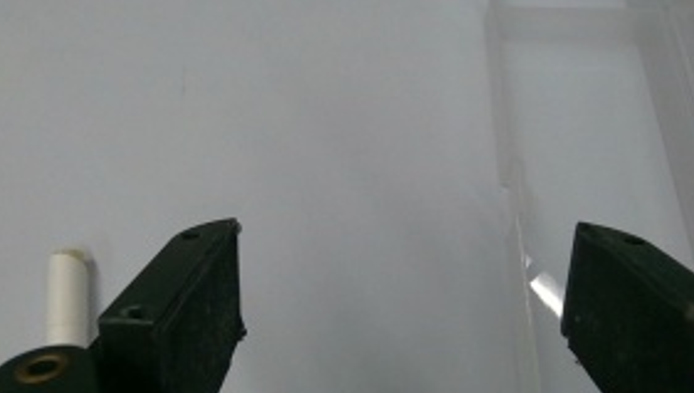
I want to know how far the surface at <33, 369> is from the camera. Measure in centimetres. No need to be exact. Say it as you would aloud. Seven centimetres
Can you see whether the surface at <25, 369> or the surface at <510, 265> is farther from the camera? The surface at <510, 265>
How distant is the surface at <673, 332> from the surface at <332, 283>? Measure in centimetres. No need to be exact. Say it as you would aloud. Thirteen centimetres
What's the range from the camera to the surface at <332, 283>? Measure in centimetres. No need to be exact. Say it as you would aloud. Nineteen centimetres
Given the surface at <468, 191> and the surface at <673, 332>, return the one closer to the camera. The surface at <673, 332>
What's the range from the camera to the surface at <60, 236>? Measure in centimetres. No need to be exact. Say it as you would aloud. Twenty centimetres
Tell me how far it is between the surface at <25, 369> and the surface at <468, 191>. Measure in centimetres. No need to be exact. Say it as you would aloud. Seventeen centimetres
Between the surface at <60, 236> and the surface at <510, 265>, what's the distance? Measure in centimetres. No need to be exact. Say it as you would aloud. Seventeen centimetres
